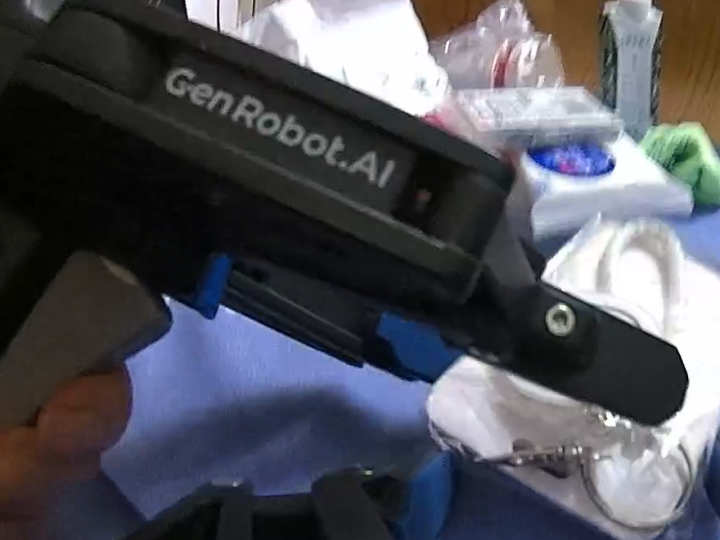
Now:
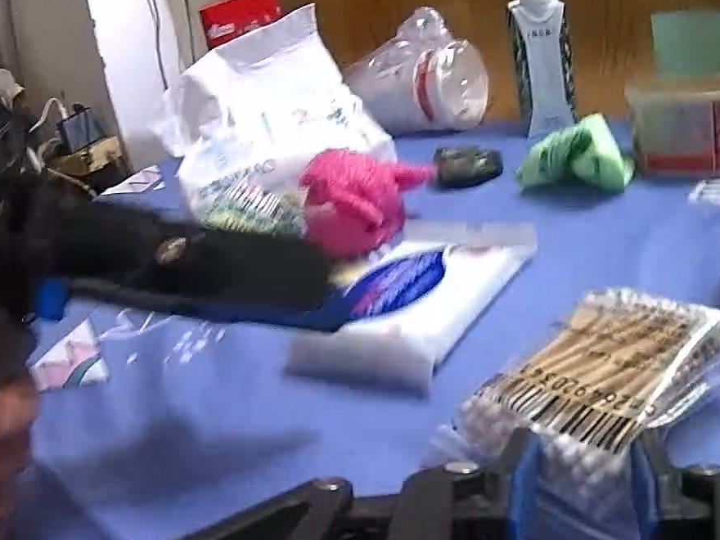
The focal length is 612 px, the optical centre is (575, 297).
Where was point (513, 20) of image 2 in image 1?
[607, 23]
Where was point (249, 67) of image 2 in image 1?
[335, 18]
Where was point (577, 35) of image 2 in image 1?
[667, 50]
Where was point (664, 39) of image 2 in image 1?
out of view
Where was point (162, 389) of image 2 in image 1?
[201, 336]
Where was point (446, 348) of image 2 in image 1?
hidden
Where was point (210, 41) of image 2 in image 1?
out of view
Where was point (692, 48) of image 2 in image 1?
out of view
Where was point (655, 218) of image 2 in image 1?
out of view
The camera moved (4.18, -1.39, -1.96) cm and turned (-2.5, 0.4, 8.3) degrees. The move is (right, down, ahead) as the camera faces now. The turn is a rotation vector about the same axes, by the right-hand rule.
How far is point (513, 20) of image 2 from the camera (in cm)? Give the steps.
Same point in image 1: (607, 23)
Lens distortion: too large to triangulate
Estimated depth ~ 47.3 cm
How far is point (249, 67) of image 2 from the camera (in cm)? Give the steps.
Same point in image 1: (335, 18)
Lens distortion: too large to triangulate
Estimated depth ~ 37.5 cm
